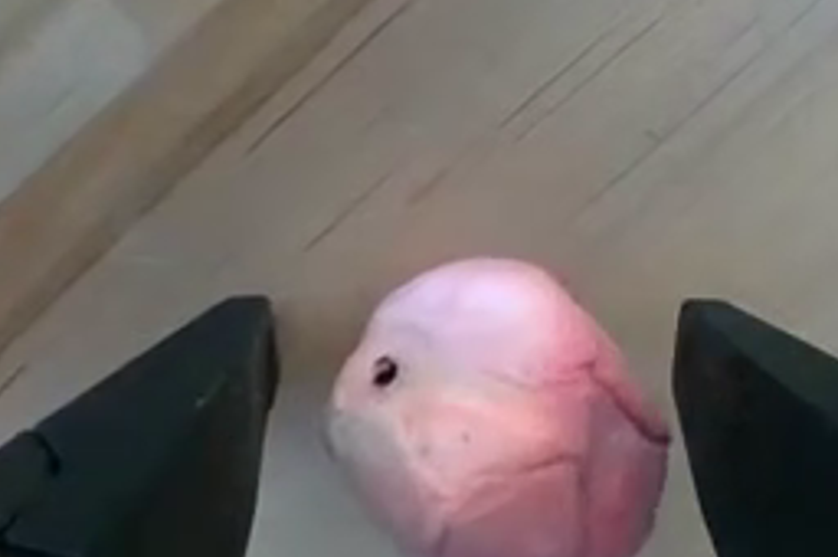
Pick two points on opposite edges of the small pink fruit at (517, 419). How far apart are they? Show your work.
Real span ≈ 2.5 cm
Edges: (393, 532), (607, 338)
Span in the image = √((607 − 393)² + (532 − 338)²) = 289 px
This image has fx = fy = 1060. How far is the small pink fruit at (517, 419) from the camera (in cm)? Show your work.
Depth = focal length × real span / span in the image = 1060 × 2.5 / 289 = 9.2 cm
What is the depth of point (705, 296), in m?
0.110
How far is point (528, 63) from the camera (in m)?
0.103
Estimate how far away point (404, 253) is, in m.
0.105
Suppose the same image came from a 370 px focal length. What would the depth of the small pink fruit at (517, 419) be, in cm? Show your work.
Depth = focal length × real span / span in the image = 370 × 2.5 / 289 = 3.2 cm
